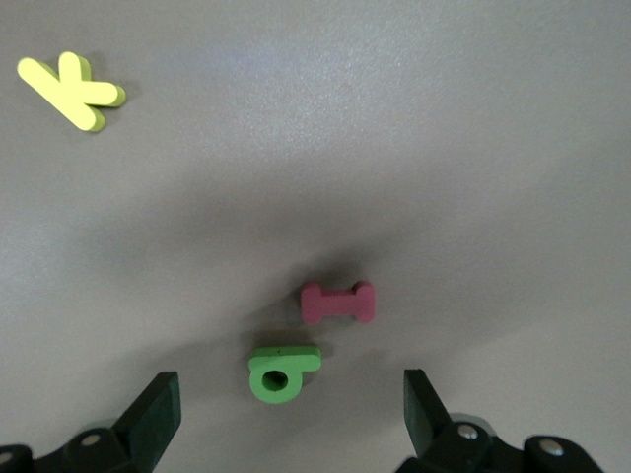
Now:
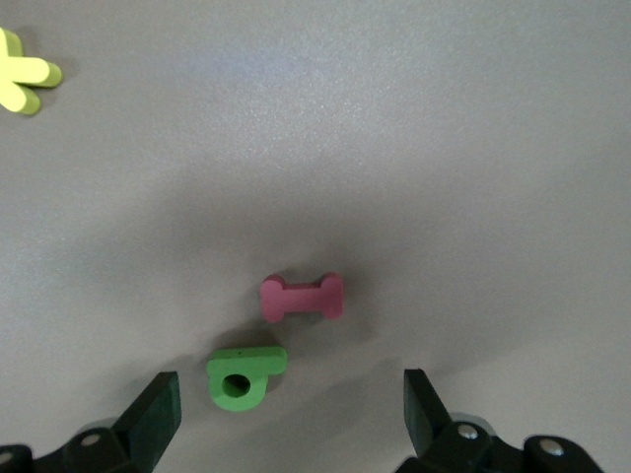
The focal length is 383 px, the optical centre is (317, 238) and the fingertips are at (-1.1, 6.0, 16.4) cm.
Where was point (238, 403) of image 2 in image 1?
[276, 396]
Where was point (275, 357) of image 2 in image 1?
[311, 355]
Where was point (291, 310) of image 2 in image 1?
[328, 314]
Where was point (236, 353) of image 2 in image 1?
[275, 351]
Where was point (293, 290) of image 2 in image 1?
[330, 296]
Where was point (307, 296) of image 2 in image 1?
[342, 301]
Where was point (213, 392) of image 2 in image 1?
[254, 386]
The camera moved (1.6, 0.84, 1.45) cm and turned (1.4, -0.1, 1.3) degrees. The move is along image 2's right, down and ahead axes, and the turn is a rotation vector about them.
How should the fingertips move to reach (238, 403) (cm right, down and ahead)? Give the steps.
Same point in image 1: (276, 396)
Lens distortion: small
Without the rotation = (276, 396) rotated by (-1.4, 0.1, -1.3) degrees = (280, 408)
Shift in x = 280 - 238 = 42 px
Pixels from centre = 280 - 317 = -37 px
Depth = (focal length × move right - pixels from centre × move ahead) / shift = (383 × 1.6 - (-37) × 1.45) / 42 = (612.8 - (-53.65)) / 42 = 666.45 / 42 = 15.9 cm
Right of the camera = (x - centre x) × depth / focal length = (238 - 317) × 15.9 / 383 = -3.3 cm
Down from the camera = (y - centre y) × depth / focal length = (403 - 238) × 15.9 / 383 = 6.8 cm
From the fingertips = (right, down, depth) - fingertips = (-3.3, 6.8, 15.9) - (-1.1, 6.0, 16.4) = (-2.2, 0.8, -0.5) cm
Between the fingers? maybe
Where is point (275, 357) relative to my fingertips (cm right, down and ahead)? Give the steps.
Same point in image 1: (311, 355)
Lens distortion: small
Without the rotation = (311, 355) rotated by (-1.4, 0.1, -1.3) degrees = (314, 365)
Shift in x = 314 - 275 = 39 px
Pixels from centre = 314 - 317 = -3 px
Depth = (focal length × move right - pixels from centre × move ahead) / shift = (383 × 1.6 - (-3) × 1.45) / 39 = (612.8 - (-4.35)) / 39 = 617.15 / 39 = 15.8 cm
Right of the camera = (x - centre x) × depth / focal length = (275 - 317) × 15.8 / 383 = -1.7 cm
Down from the camera = (y - centre y) × depth / focal length = (357 - 238) × 15.8 / 383 = 4.9 cm
From the fingertips = (right, down, depth) - fingertips = (-1.7, 4.9, 15.8) - (-1.1, 6.0, 16.4) = (-0.6, -1.1, -0.6) cm
Between the fingers? maybe
